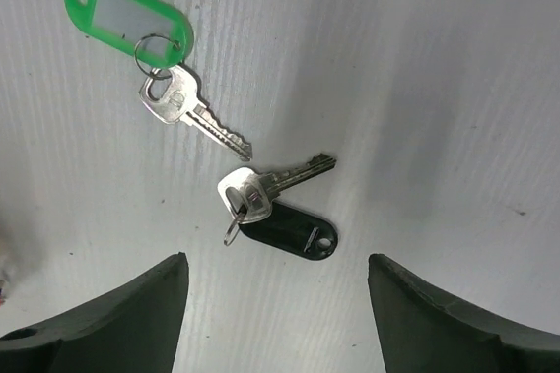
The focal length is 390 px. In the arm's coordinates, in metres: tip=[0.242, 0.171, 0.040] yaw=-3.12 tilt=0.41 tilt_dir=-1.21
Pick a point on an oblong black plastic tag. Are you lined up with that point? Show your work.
Oblong black plastic tag: pixel (290, 230)
Where the gripper would land: (288, 221)
Error right in the picture ≈ 0.001 m
Error up in the picture ≈ -0.004 m
Picture right, in the arm's axes = (cos(yaw), sin(yaw)) = (cos(-3.12), sin(-3.12)) = (-1.000, -0.022)
Picture up, in the arm's axes = (-sin(yaw), cos(yaw)) = (0.022, -1.000)
Move = error right · picture right + error up · picture up = 0.001 · (-1.000, -0.022) + (-0.004) · (0.022, -1.000) = (-0.001, 0.004) m
Goal = tip + move = (0.242, 0.171) + (-0.001, 0.004) = (0.241, 0.175) m
Length of the move = √((-0.001)² + 0.004²) = 0.004 m
Lined up (within 0.02 m)? 0.004 < 0.02, so yes
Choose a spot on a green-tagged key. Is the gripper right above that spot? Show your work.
Green-tagged key: pixel (112, 12)
Where the gripper would land: (288, 221)
Error right in the picture ≈ -0.067 m
Error up in the picture ≈ 0.085 m
Picture right, in the arm's axes = (cos(yaw), sin(yaw)) = (cos(-3.12), sin(-3.12)) = (-1.000, -0.022)
Picture up, in the arm's axes = (-sin(yaw), cos(yaw)) = (0.022, -1.000)
Move = error right · picture right + error up · picture up = -0.067 · (-1.000, -0.022) + 0.085 · (0.022, -1.000) = (0.069, -0.084) m
Goal = tip + move = (0.242, 0.171) + (0.069, -0.084) = (0.311, 0.087) m
Length of the move = √(0.069² + (-0.084)²) = 0.109 m
Lined up (within 0.02 m)? 0.109 ≥ 0.02, so no
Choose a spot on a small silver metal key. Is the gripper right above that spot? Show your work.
Small silver metal key: pixel (178, 103)
Where the gripper would land: (288, 221)
Error right in the picture ≈ -0.046 m
Error up in the picture ≈ 0.052 m
Picture right, in the arm's axes = (cos(yaw), sin(yaw)) = (cos(-3.12), sin(-3.12)) = (-1.000, -0.022)
Picture up, in the arm's axes = (-sin(yaw), cos(yaw)) = (0.022, -1.000)
Move = error right · picture right + error up · picture up = -0.046 · (-1.000, -0.022) + 0.052 · (0.022, -1.000) = (0.047, -0.051) m
Goal = tip + move = (0.242, 0.171) + (0.047, -0.051) = (0.289, 0.120) m
Length of the move = √(0.047² + (-0.051)²) = 0.069 m
Lined up (within 0.02 m)? 0.069 ≥ 0.02, so no
